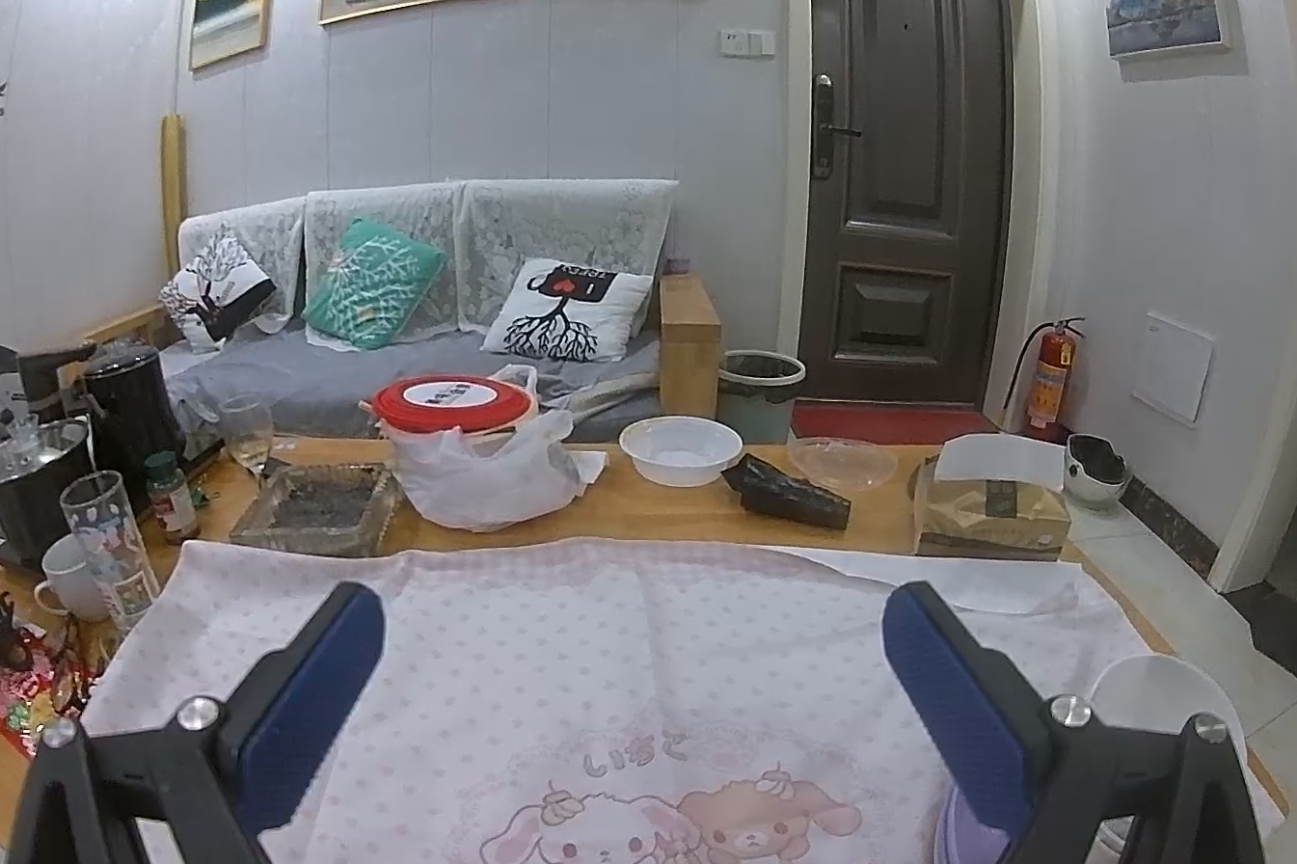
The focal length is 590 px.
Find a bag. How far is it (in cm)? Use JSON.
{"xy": [479, 485], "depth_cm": 53.0}
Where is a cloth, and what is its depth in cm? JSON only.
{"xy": [576, 764], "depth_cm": 31.9}
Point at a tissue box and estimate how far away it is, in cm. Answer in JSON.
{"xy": [1004, 520], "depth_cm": 47.6}
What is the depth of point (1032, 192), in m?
1.741
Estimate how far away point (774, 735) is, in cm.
34.0
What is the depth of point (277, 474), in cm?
56.8
